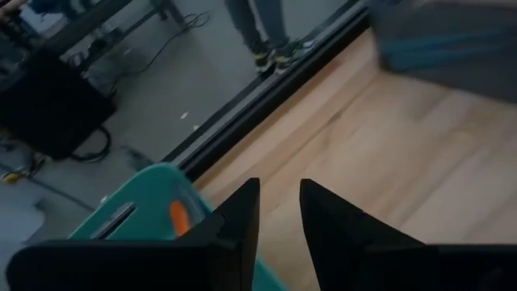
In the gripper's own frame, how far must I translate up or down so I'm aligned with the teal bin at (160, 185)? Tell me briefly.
You'd move 56 mm down.
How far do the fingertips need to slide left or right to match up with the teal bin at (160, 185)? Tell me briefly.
It's 100 mm left.
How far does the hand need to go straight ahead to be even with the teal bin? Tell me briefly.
Looks like 111 mm.
